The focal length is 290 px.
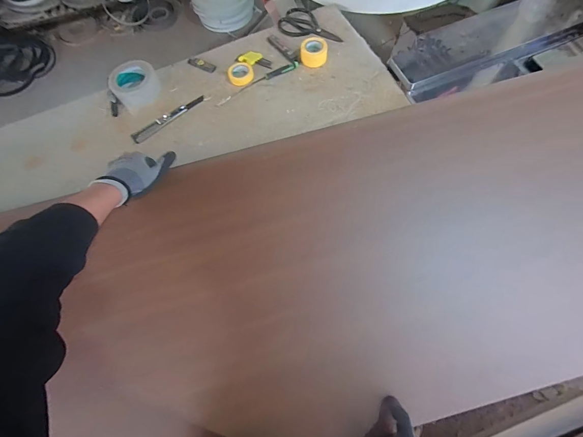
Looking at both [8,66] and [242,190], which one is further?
[8,66]

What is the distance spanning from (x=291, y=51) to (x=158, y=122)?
39.2 cm

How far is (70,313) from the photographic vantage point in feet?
1.669

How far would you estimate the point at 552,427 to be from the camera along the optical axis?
1013 millimetres

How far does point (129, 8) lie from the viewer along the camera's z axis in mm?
2102

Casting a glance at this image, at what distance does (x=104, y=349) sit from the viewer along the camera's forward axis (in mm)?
491

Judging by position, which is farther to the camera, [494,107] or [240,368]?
[494,107]

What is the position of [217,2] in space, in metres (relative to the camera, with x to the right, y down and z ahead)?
(-0.514, -1.503, 1.981)

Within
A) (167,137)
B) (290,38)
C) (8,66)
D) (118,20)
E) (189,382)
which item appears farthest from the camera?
(118,20)

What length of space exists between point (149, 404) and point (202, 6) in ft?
7.742

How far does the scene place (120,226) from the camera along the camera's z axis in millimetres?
539

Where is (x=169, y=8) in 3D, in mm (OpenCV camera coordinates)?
(-903, -1549, 2106)

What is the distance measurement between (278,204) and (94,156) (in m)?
0.492

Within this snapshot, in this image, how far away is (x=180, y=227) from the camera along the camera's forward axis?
554 millimetres

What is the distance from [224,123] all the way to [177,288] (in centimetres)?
39.1

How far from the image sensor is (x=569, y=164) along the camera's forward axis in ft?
1.936

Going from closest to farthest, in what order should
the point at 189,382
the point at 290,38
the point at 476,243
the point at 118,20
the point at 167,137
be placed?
the point at 189,382, the point at 476,243, the point at 167,137, the point at 290,38, the point at 118,20

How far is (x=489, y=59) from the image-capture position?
0.714 m

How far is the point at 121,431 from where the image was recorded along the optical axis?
1.537 ft

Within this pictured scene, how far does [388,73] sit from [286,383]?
29.27 inches

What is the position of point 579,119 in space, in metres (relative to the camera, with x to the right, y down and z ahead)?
(0.597, -0.205, 0.592)

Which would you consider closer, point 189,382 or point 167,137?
point 189,382

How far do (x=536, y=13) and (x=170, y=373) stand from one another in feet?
4.257
